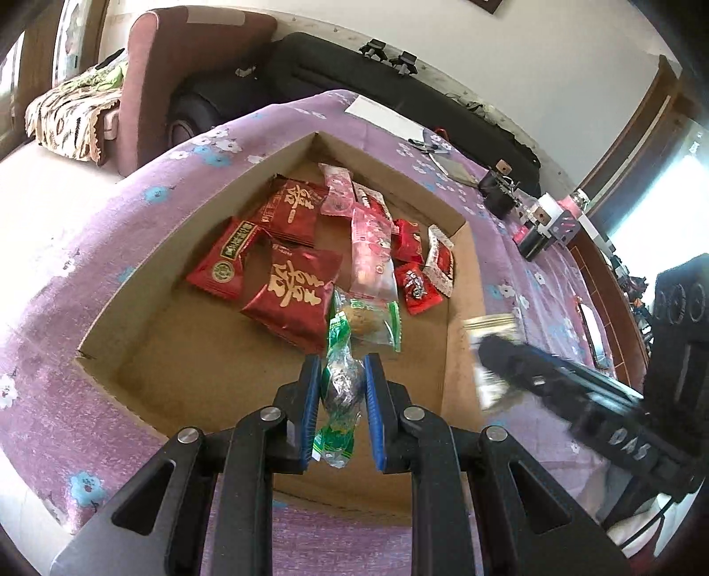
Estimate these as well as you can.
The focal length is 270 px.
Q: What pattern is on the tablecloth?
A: Small flowers
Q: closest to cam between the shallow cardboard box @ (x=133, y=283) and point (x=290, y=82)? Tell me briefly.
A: The shallow cardboard box @ (x=133, y=283), I think.
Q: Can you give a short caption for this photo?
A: A robot's gripper holds a wrapped sweet over an open box of assorted packaged snacks on a table.
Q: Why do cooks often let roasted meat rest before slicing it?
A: Resting helps the meat keep more of its juices when it is cut.
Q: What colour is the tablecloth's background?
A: Light purple
